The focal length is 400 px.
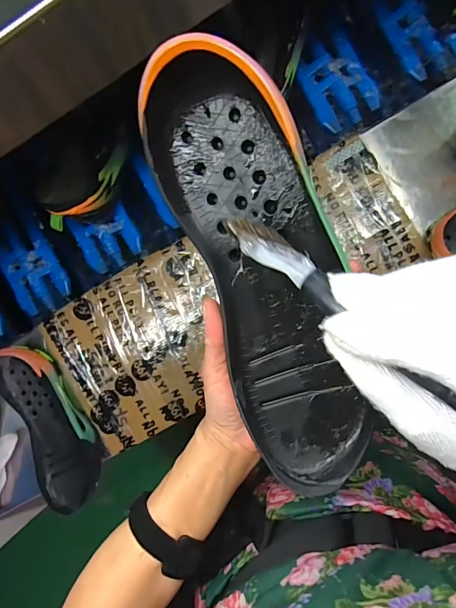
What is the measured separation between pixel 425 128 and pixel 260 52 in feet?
0.83

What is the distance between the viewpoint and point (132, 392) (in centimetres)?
62.2

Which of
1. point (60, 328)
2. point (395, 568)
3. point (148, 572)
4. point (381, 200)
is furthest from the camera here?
point (60, 328)

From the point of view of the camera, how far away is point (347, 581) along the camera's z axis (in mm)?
225

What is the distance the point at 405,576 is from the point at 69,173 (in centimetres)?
54.9

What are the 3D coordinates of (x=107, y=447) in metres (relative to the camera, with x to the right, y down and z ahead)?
(-0.191, 0.230, 0.627)

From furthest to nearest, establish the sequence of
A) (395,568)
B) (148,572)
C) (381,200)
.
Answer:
(381,200), (148,572), (395,568)

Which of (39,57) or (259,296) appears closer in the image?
(259,296)

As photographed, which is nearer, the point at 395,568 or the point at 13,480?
the point at 395,568

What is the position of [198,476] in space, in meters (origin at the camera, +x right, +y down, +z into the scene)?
(-0.023, 0.138, 0.311)

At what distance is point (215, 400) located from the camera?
29.4cm

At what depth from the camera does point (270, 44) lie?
514 mm

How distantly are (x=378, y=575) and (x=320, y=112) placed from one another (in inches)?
23.40

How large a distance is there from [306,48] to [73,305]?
0.52 m

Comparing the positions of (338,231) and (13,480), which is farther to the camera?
(13,480)

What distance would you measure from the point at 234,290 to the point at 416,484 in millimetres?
263

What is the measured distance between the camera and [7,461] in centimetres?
64.9

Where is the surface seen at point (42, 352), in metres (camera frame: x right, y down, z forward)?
(-0.288, 0.078, 0.633)

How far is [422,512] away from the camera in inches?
12.55

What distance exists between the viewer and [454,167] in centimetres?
55.2

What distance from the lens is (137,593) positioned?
302 millimetres

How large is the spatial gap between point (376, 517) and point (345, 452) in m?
0.10

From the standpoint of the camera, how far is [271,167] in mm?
241
